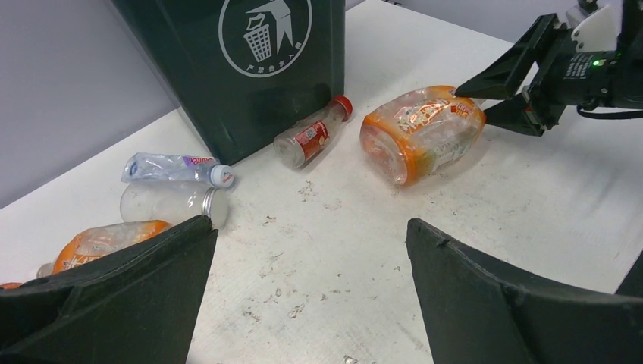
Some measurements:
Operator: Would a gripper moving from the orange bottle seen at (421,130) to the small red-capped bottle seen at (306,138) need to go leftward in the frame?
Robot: Yes
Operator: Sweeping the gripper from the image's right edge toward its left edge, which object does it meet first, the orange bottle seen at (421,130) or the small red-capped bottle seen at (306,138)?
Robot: The orange bottle
